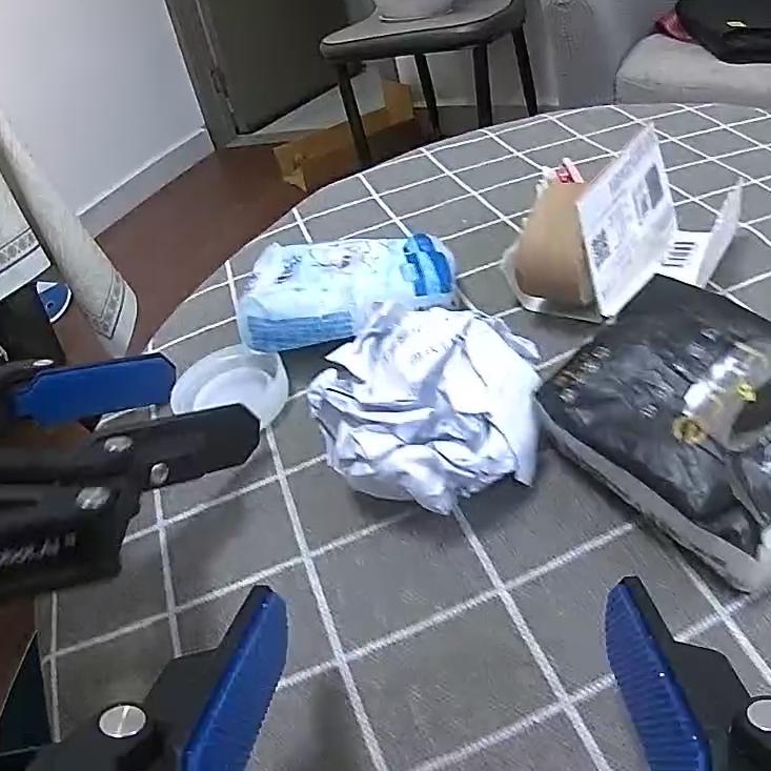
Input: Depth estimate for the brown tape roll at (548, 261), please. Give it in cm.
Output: It's roughly 19.4cm from the lens.
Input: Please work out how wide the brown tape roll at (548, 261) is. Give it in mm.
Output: It's about 21mm across.
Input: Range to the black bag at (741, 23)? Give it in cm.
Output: It's about 94.1cm away.
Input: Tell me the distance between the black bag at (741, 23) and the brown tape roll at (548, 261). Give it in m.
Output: About 1.141m apart.
